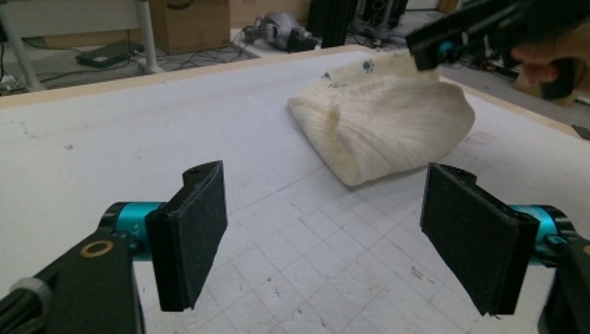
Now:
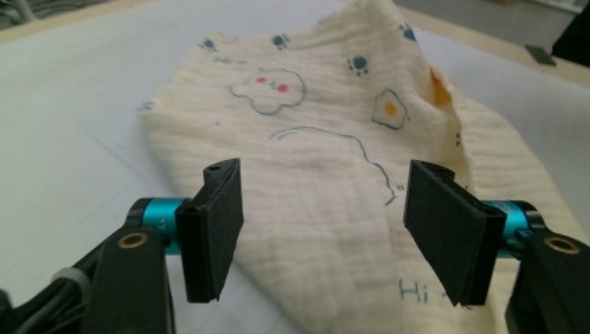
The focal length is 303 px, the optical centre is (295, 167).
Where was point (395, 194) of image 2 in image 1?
hidden
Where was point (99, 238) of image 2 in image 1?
[304, 165]
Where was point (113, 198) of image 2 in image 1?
[306, 151]
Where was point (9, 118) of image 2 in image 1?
[241, 107]
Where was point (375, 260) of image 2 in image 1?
hidden
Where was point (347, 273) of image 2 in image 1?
hidden
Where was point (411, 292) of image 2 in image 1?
hidden
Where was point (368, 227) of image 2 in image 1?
hidden
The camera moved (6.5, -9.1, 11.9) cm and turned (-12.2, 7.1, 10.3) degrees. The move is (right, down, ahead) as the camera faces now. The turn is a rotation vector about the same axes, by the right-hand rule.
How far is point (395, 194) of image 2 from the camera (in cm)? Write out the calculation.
Same point in image 1: hidden, so can't triangulate
Estimated depth ≈ 17.7 cm
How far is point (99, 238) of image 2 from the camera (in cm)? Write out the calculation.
Same point in image 1: (304, 165)
Lens distortion: small
Corrected for the turn = (304, 165) rotated by (12.2, -7.1, -10.3) degrees = (260, 101)
Disparity in x = 260 - 99 = 161 px
Pixels from centre = 260 - 295 = -35 px
Depth = (focal length · move right - pixels from centre · move ahead) / disparity = (303 · 6.5 - (-35) · 11.9) / 161 = (1969.5 - (-416.5)) / 161 = 2386 / 161 = 14.8 cm
